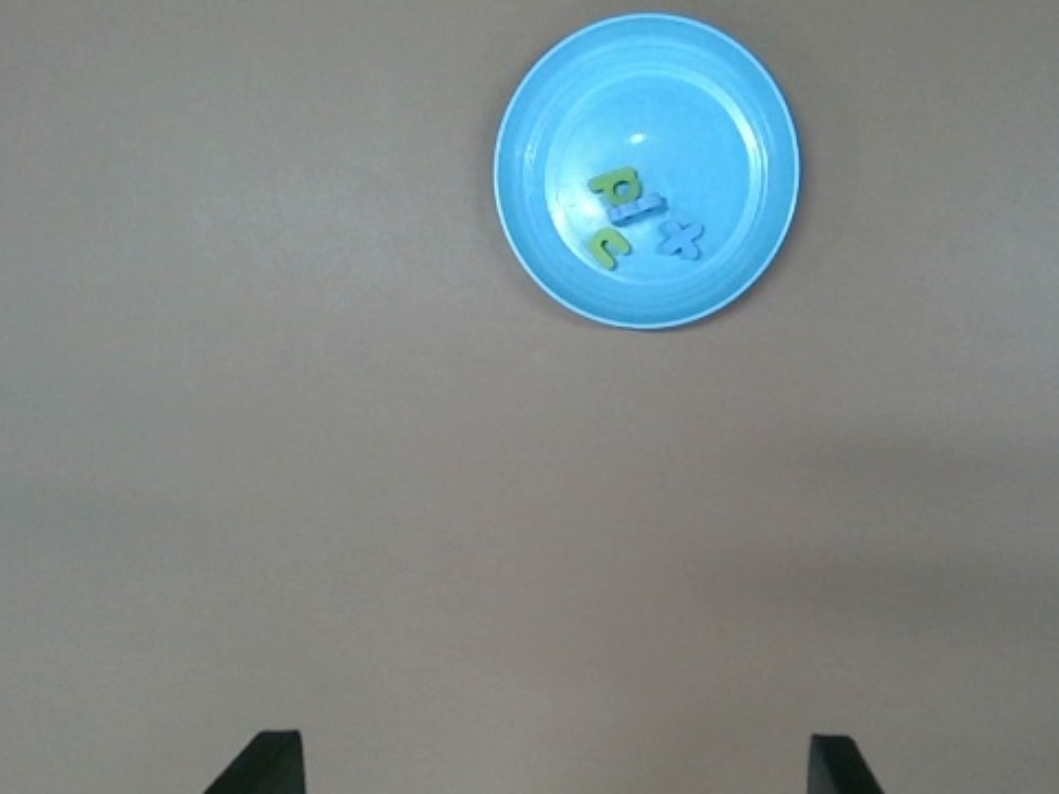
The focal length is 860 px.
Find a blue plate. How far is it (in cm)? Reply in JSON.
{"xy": [649, 140], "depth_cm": 57.2}
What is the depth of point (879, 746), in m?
0.64
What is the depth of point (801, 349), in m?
0.59
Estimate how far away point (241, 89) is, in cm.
58.1
